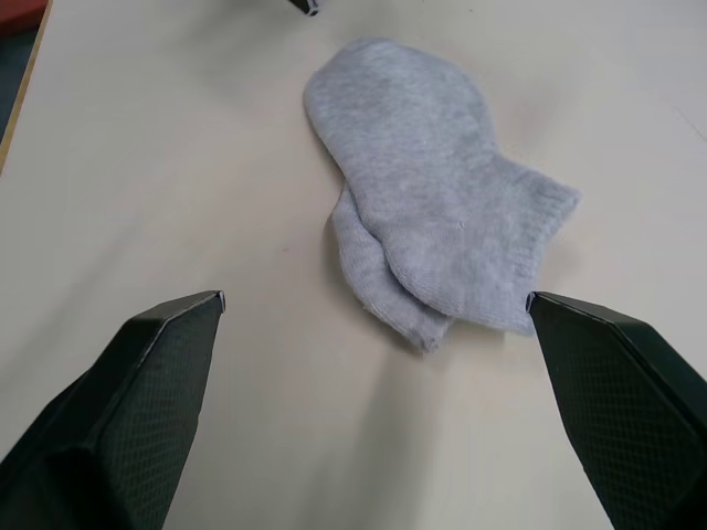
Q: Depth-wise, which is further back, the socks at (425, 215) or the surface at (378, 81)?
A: surface at (378, 81)
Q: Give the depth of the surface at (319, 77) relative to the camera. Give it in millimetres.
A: 213
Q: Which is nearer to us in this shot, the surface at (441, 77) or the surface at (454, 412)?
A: surface at (454, 412)
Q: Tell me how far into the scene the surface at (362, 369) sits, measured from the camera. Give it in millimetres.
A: 147
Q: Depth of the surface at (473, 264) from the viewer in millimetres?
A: 157
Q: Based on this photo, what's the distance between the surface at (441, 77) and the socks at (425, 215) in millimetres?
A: 87
